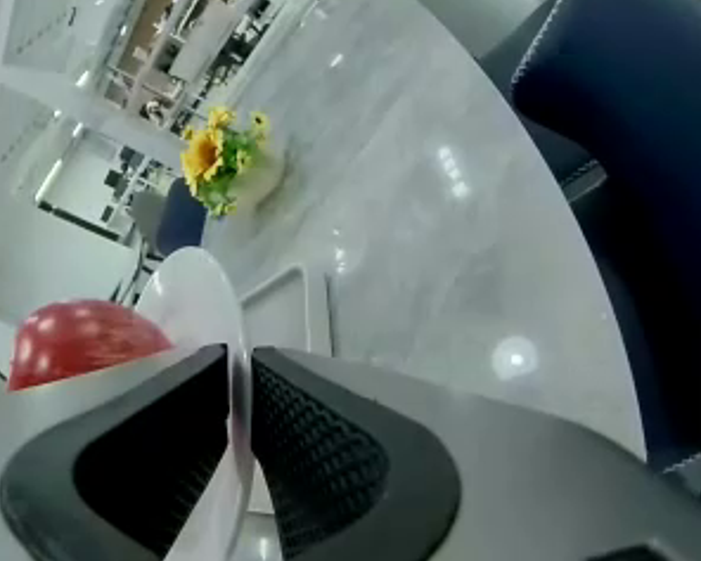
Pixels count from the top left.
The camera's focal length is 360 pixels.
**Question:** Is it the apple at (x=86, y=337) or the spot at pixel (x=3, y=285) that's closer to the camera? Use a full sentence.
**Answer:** Of the apple at (x=86, y=337) and the spot at pixel (x=3, y=285), the camera is closer to the apple at (x=86, y=337).

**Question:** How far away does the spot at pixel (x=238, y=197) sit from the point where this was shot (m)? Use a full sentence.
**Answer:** Seen from the camera, the spot at pixel (x=238, y=197) lies at a depth of 0.558 m.

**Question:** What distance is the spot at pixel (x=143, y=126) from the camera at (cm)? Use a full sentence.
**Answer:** The distance from the camera to the spot at pixel (x=143, y=126) is 253.0 cm.

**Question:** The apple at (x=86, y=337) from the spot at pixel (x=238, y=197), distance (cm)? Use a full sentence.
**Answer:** In the real scene, the apple at (x=86, y=337) and the spot at pixel (x=238, y=197) are separated by 48.1 cm, point to point.

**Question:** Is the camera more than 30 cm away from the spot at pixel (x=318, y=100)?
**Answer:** yes

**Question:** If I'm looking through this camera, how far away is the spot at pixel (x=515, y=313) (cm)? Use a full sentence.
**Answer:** The spot at pixel (x=515, y=313) is at a depth of 26.4 cm.

